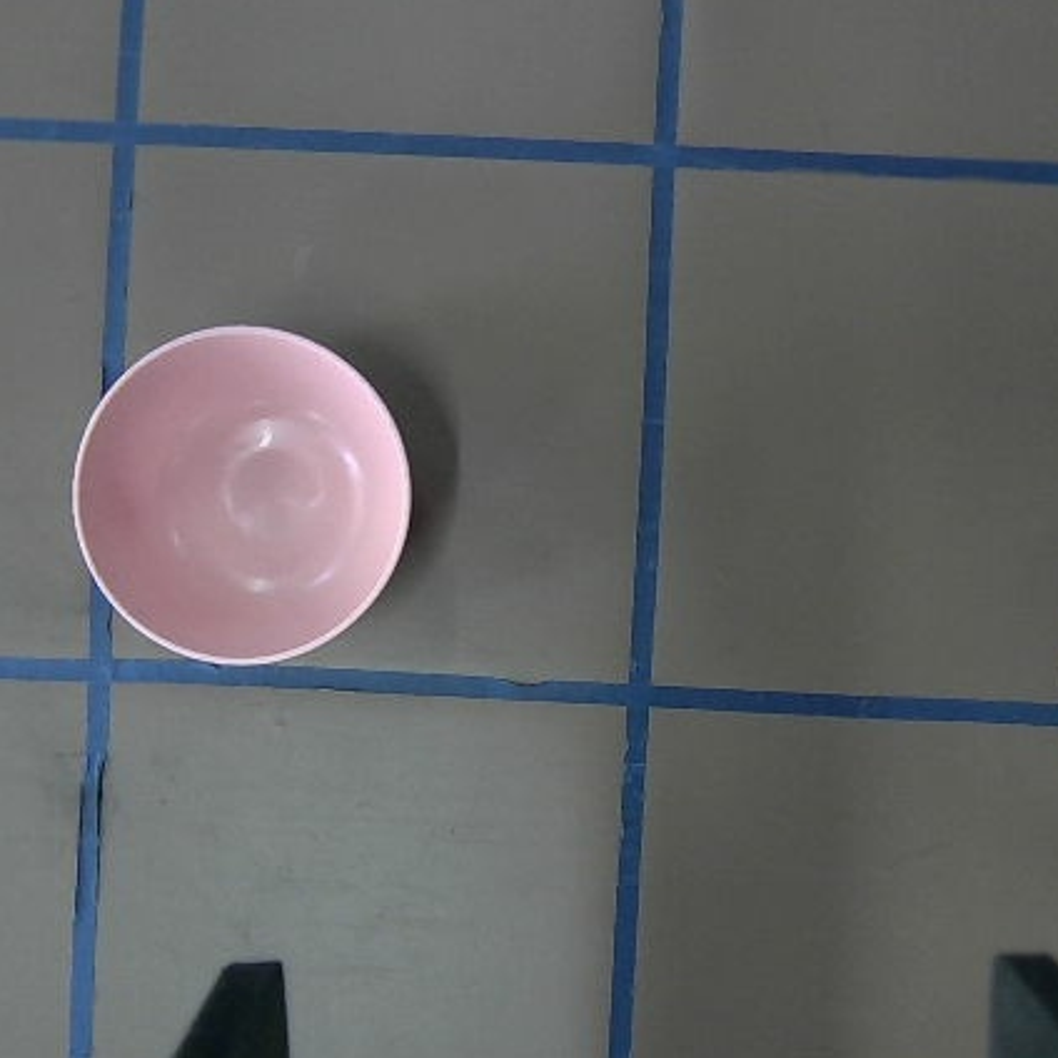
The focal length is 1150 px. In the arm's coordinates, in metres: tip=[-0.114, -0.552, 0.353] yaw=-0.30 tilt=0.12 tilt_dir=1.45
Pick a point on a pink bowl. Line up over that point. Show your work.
Pink bowl: pixel (243, 485)
Spot straight below the gripper: (587, 705)
Offset right in the image ≈ -0.150 m
Offset up in the image ≈ 0.100 m
Image right, in the arm's axes = (cos(yaw), sin(yaw)) = (cos(-0.30), sin(-0.30)) = (0.955, -0.296)
Image up, in the arm's axes = (-sin(yaw), cos(yaw)) = (0.296, 0.955)
Move = offset right × image right + offset up × image up = -0.150 × (0.955, -0.296) + 0.100 × (0.296, 0.955) = (-0.114, 0.140) m
Target = tip + move = (-0.114, -0.552) + (-0.114, 0.140) = (-0.228, -0.412) m
Distance to move = √((-0.114)² + 0.140²) = 0.181 m
Lined up already (within 0.02 m)? 0.181 ≥ 0.02, so no
